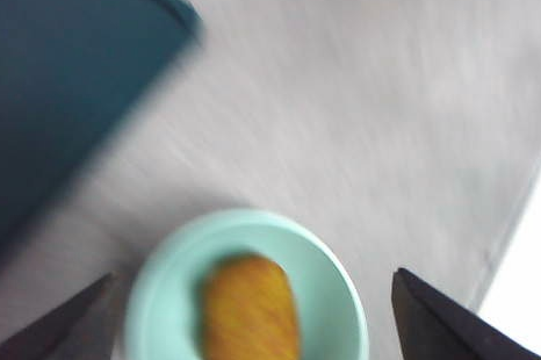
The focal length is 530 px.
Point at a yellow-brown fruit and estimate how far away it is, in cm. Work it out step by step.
Location: (250, 322)
Edge pixels: (201, 324), (298, 320)
Apparent size = sqrt((298 - 201)**2 + (324 - 320)**2) = 97 px
Actual size ~ 5.4 cm
Distance from the camera = focal length * actual size / apparent size = 530 * 5.4 / 97 = 29.5 cm
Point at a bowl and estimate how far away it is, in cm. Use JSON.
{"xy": [156, 333], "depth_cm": 29.6}
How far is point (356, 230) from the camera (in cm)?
35.8
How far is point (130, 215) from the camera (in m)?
0.331
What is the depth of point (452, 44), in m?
0.428
